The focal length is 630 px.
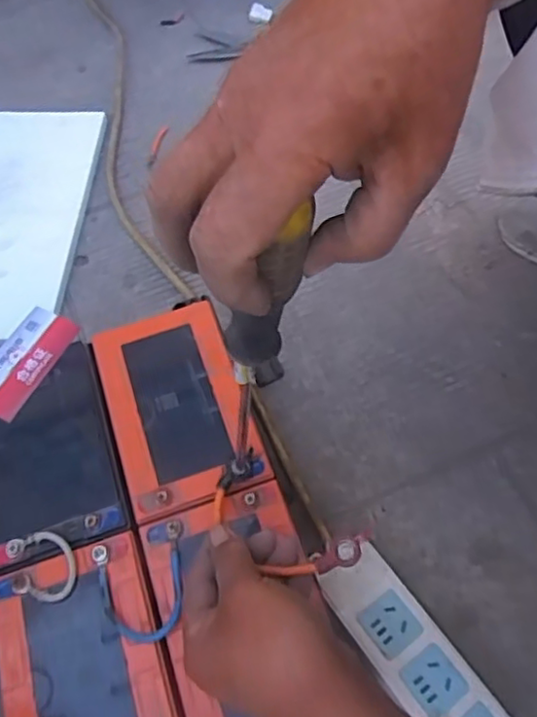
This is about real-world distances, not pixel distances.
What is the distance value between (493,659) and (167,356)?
1.089ft

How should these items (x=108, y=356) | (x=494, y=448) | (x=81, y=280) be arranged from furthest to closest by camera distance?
(x=81, y=280), (x=494, y=448), (x=108, y=356)

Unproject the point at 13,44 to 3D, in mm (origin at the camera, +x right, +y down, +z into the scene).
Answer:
(-354, -436, 816)

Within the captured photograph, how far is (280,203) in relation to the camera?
19.3cm

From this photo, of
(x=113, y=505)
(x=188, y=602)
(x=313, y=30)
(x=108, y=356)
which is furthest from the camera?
(x=108, y=356)

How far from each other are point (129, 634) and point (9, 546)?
10.4 centimetres

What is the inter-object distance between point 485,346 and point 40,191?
19.67 inches

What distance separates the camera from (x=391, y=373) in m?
0.596

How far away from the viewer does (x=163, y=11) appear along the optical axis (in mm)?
843

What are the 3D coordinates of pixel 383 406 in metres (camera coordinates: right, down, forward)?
(0.103, 0.042, 0.583)

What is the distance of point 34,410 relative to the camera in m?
0.472

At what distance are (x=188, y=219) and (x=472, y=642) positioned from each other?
42.5 cm

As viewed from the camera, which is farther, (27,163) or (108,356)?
(27,163)

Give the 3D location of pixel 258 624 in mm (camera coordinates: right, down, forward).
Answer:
(-6, 133, 328)

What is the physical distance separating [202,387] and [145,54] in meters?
0.543

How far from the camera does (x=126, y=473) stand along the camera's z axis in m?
0.454

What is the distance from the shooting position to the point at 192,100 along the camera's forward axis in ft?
2.536

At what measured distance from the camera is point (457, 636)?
0.504 metres

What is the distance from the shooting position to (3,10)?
845 millimetres

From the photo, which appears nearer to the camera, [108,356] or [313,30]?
[313,30]

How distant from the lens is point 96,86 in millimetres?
775

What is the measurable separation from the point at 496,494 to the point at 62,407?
36.6cm
